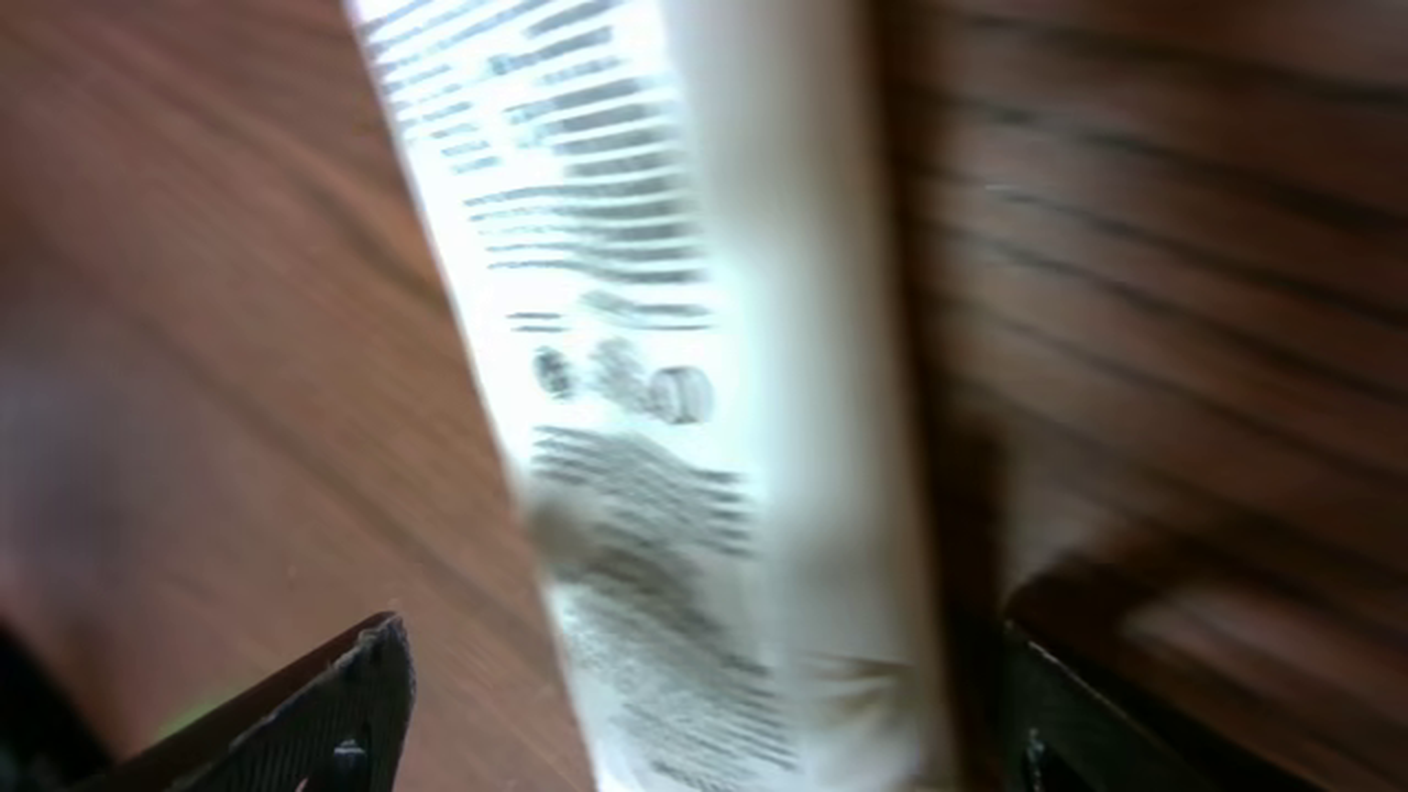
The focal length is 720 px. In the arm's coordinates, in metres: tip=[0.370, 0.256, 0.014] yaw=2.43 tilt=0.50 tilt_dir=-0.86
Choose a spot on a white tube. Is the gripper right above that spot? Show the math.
White tube: at (632, 133)
Where the gripper would land: (704, 644)
Error right in the image ~ -0.009 m
Error up in the image ~ 0.065 m
Image right, in the arm's axes = (cos(yaw), sin(yaw)) = (cos(2.43), sin(2.43)) = (-0.757, 0.653)
Image up, in the arm's axes = (-sin(yaw), cos(yaw)) = (-0.653, -0.757)
Move = error right * image right + error up * image up = -0.009 * (-0.757, 0.653) + 0.065 * (-0.653, -0.757) = (-0.036, -0.055) m
Target = tip + move = (0.370, 0.256) + (-0.036, -0.055) = (0.334, 0.201) m
Distance to move = sqrt((-0.036)**2 + (-0.055)**2) = 0.066 m
Lined up (within 0.02 m)? 0.066 >= 0.02, so no
